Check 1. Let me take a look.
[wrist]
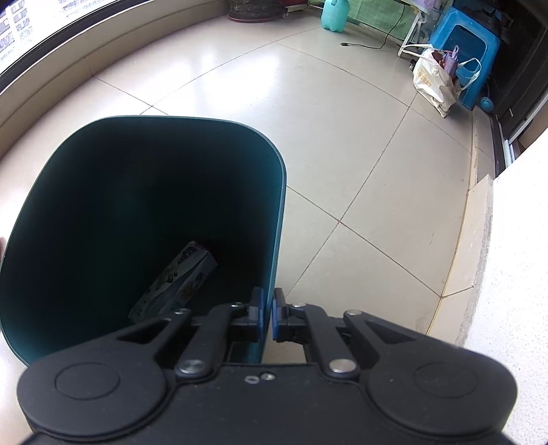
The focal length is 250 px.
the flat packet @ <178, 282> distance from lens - 32.2 cm
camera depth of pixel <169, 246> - 32.6 cm
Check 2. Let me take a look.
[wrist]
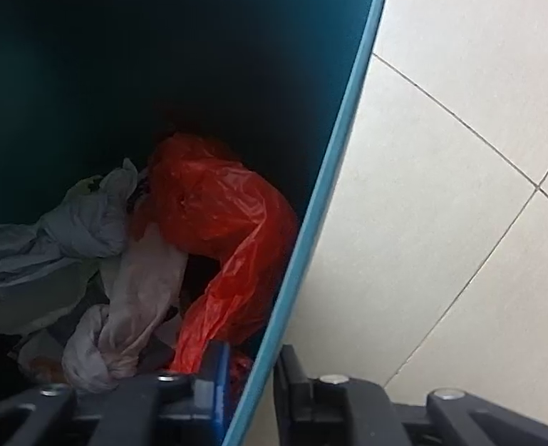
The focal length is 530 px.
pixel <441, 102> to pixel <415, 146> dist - 5.2 cm
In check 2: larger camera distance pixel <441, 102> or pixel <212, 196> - pixel <441, 102>
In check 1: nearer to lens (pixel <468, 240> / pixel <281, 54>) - pixel <468, 240>
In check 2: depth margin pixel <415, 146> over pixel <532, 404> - 7.1 cm
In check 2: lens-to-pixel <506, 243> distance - 37.0 cm
